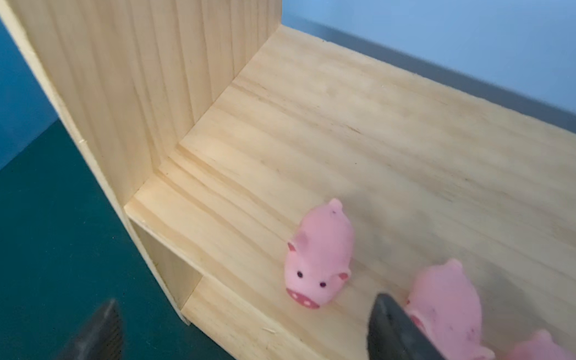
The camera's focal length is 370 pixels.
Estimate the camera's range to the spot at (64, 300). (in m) It's 0.465 meters away.
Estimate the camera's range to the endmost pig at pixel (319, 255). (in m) It's 0.194 meters away.
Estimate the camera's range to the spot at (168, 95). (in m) It's 0.210 meters away.
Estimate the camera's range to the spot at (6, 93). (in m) It's 0.506 meters away.
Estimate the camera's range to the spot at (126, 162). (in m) It's 0.202 meters away.
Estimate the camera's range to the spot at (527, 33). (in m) It's 0.340 meters away.
